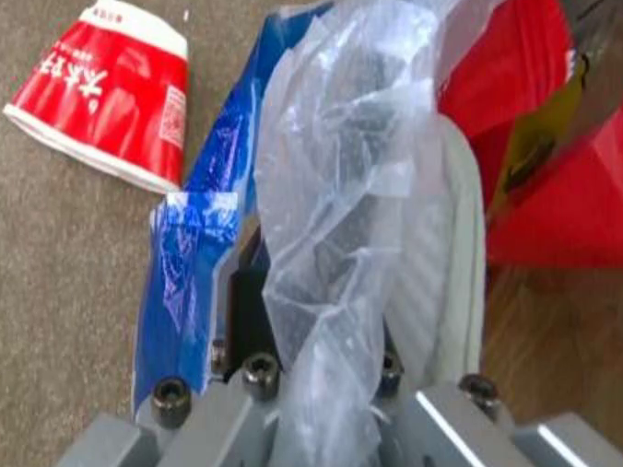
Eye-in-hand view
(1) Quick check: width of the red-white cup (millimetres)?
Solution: The red-white cup is approximately 133 mm in width.
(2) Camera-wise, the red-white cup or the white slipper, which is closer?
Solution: The nearer to the camera, of the red-white cup and the white slipper, is the white slipper.
